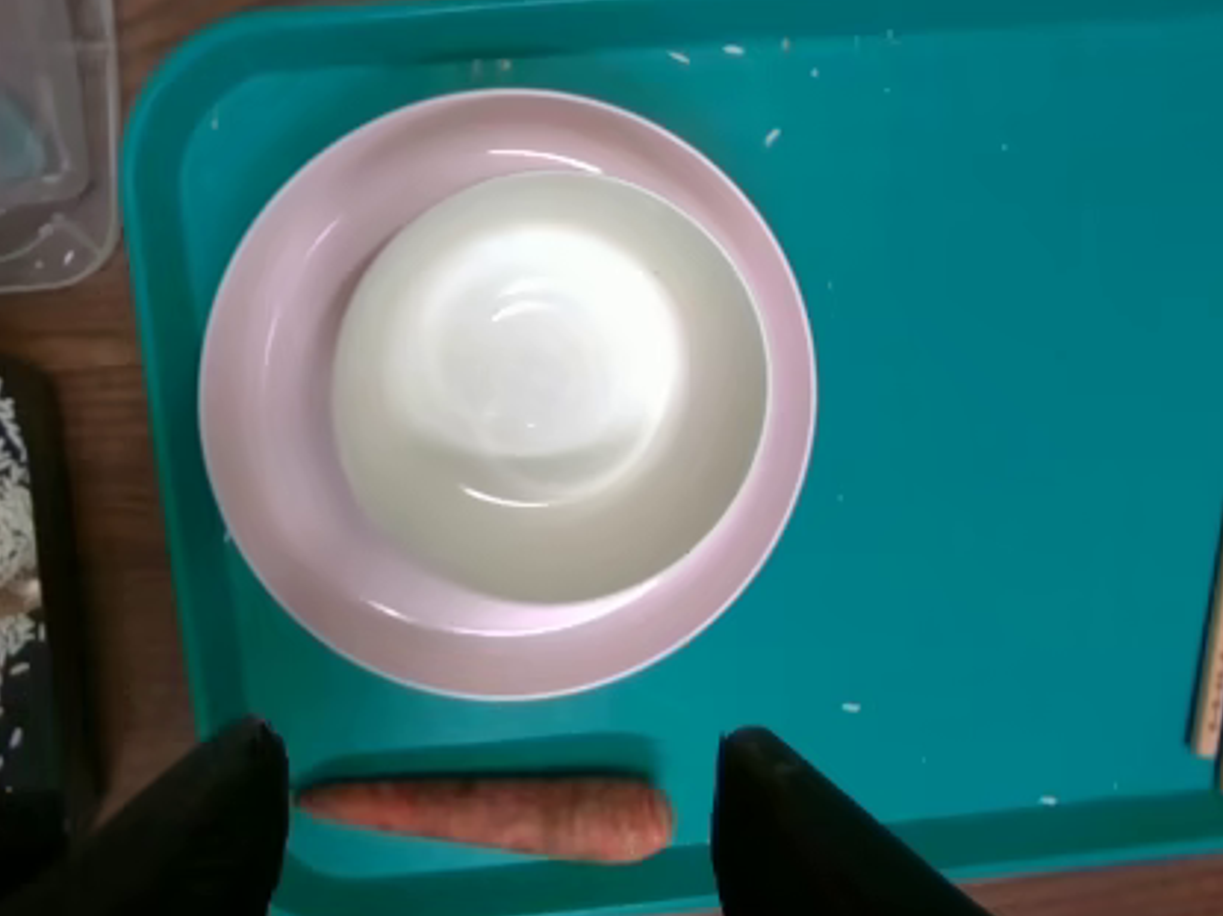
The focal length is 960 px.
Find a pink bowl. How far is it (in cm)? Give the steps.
Location: (478, 646)
Edge pixels: (201, 396), (814, 396)
Span in the image = 814 - 201 = 613 px
True span ≈ 18.6 cm
Distance = focal length × true span / span in the image = 960 × 18.6 / 613 = 29.1 cm
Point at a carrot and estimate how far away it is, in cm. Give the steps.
Location: (590, 820)
Edge pixels: (328, 820), (673, 820)
Span in the image = 673 - 328 = 345 px
True span ≈ 11.6 cm
Distance = focal length × true span / span in the image = 960 × 11.6 / 345 = 32.3 cm
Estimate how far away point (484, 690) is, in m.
0.307
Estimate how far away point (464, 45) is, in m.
0.287
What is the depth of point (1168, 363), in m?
0.321
